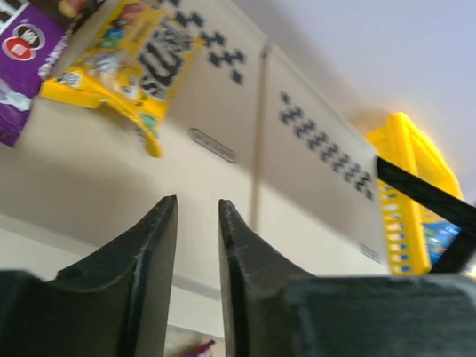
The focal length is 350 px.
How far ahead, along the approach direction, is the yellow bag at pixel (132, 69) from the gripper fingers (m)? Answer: Still 0.058 m.
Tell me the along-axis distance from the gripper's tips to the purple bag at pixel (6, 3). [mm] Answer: Approximately 55 mm.
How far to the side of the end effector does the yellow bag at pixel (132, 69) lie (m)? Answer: Close to 0.031 m left.
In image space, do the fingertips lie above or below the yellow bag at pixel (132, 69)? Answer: The fingertips appear below the yellow bag at pixel (132, 69) in the 2D image.
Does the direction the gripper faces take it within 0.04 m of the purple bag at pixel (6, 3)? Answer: Nope
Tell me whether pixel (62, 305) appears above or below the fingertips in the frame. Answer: Pixel (62, 305) appears below the fingertips in the frame.
